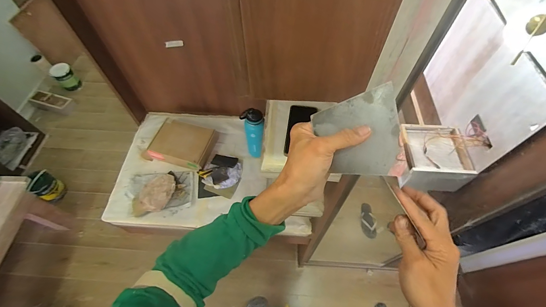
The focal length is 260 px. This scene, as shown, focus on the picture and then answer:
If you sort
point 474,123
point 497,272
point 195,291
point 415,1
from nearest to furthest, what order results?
point 415,1 → point 195,291 → point 497,272 → point 474,123

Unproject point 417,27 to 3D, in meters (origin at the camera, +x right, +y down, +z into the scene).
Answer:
(0.169, -0.148, 0.304)

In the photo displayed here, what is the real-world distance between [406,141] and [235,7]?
1650 millimetres

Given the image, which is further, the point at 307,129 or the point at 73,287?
the point at 73,287

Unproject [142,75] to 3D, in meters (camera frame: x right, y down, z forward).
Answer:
(-0.642, -0.382, 1.280)

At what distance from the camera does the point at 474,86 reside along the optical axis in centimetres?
153.0

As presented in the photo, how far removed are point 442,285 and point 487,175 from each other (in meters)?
1.54

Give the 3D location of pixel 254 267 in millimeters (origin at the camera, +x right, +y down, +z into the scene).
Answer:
(-127, 771, 1761)

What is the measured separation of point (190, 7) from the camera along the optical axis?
95.4 cm

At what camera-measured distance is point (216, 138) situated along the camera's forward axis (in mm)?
1309

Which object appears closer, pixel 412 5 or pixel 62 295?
pixel 412 5

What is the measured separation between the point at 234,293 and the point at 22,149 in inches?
78.74

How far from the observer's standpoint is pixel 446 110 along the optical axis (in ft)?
5.80

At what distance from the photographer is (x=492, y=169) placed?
1415mm

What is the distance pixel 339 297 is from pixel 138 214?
1.32 m

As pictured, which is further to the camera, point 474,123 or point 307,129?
point 474,123

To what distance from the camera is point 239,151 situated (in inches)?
50.08

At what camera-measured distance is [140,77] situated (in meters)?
1.29

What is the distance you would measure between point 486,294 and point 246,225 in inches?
64.37

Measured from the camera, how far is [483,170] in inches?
57.62

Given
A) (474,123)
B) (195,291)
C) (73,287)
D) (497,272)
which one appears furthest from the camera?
(73,287)

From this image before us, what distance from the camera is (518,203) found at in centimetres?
72.8

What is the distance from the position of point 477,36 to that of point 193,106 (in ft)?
5.36
